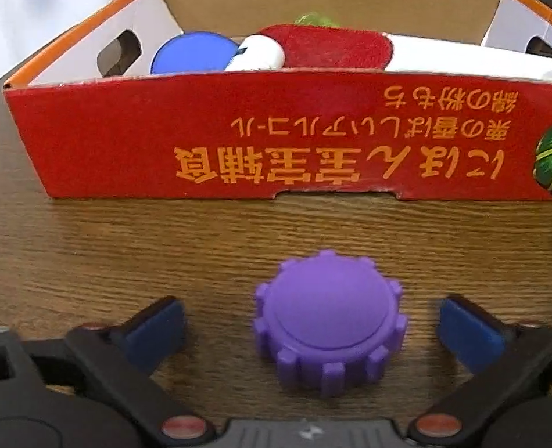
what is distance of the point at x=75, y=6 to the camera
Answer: Roughly 53.2 cm.
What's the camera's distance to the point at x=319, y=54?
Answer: It's roughly 23.9 cm from the lens.
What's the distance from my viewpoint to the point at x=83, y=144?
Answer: About 19.3 cm.
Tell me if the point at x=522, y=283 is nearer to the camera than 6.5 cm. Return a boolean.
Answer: False
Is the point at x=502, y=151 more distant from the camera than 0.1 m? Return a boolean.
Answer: True
